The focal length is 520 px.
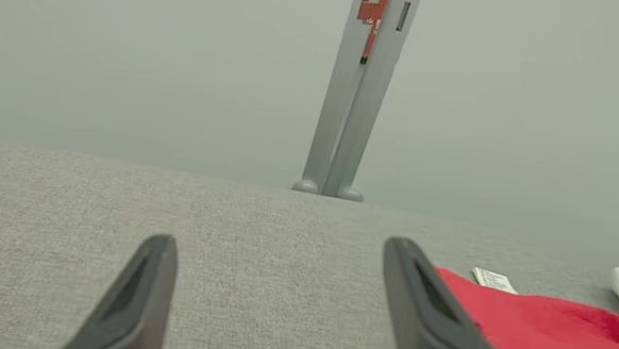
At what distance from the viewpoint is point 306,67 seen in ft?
2.225

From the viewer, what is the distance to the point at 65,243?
0.914 ft

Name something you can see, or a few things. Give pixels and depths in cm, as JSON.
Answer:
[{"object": "grey post", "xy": [370, 20], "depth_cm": 66.6}]

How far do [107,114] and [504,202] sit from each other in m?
0.580

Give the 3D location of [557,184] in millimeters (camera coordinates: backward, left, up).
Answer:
(-793, -363, -16)

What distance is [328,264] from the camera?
32.8 centimetres

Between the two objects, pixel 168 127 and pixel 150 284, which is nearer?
pixel 150 284

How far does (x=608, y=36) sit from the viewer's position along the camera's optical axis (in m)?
0.708

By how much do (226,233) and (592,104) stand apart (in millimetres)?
618

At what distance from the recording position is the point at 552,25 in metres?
0.692

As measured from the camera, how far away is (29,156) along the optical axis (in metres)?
0.370

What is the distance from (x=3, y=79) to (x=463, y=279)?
0.595 metres

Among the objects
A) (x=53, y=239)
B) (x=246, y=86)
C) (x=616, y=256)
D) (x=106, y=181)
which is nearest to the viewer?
(x=53, y=239)

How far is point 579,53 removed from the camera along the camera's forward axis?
71.3 cm

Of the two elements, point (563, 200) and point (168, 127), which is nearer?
point (168, 127)

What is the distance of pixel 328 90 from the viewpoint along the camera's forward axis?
69.6 cm

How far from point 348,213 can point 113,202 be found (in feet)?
0.590

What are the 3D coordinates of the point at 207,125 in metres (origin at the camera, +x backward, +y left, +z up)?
(-0.692, 0.135, 0.066)
